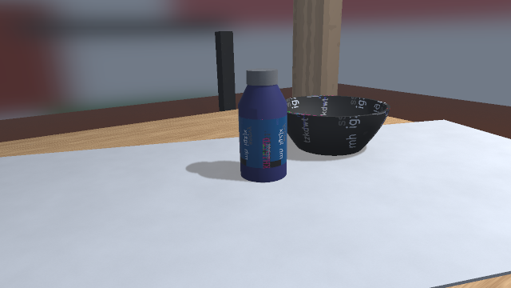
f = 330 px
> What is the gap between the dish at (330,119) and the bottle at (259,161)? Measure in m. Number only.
0.031
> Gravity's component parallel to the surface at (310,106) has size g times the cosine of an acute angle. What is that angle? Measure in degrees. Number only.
22
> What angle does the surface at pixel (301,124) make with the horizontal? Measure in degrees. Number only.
69
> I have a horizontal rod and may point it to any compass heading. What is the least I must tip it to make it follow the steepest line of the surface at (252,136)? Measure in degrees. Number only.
90
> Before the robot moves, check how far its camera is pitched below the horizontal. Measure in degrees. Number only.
18
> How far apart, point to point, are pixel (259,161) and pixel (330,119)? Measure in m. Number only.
0.094
